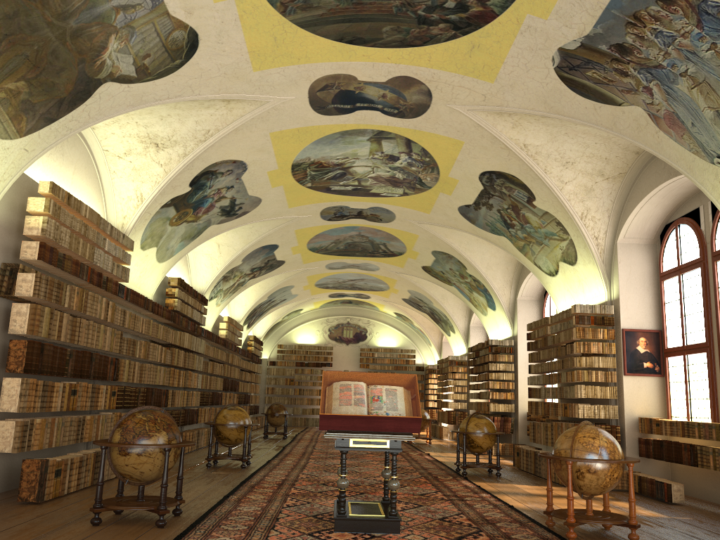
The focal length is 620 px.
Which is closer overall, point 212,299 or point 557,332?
point 557,332

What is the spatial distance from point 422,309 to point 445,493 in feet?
71.0

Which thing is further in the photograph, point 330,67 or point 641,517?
point 330,67

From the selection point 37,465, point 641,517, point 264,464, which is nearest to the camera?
point 37,465

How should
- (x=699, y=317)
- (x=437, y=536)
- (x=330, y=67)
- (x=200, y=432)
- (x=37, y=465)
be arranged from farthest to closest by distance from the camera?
(x=200, y=432) → (x=699, y=317) → (x=330, y=67) → (x=37, y=465) → (x=437, y=536)

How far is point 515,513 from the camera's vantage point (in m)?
9.32

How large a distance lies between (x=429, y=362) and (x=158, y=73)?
102 feet

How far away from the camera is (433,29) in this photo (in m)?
9.93

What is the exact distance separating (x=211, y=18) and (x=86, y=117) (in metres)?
2.55

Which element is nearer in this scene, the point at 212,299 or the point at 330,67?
the point at 330,67

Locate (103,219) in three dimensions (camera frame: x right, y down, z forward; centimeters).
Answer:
(-483, -118, 1171)

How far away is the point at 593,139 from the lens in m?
12.2

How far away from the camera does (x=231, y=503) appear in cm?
931

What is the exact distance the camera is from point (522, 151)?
1292 centimetres

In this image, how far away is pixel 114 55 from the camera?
29.6ft

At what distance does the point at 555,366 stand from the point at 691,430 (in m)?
3.83

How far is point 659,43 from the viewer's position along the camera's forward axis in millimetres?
8393

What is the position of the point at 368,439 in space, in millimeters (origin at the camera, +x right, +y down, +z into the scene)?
(109, 1959, 7764)

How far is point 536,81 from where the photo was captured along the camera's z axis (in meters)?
10.5

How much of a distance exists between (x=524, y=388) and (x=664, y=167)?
10.8m

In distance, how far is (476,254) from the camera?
20869mm

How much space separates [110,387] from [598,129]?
410 inches

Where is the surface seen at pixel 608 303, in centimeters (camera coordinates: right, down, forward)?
(556, 47, 1396)
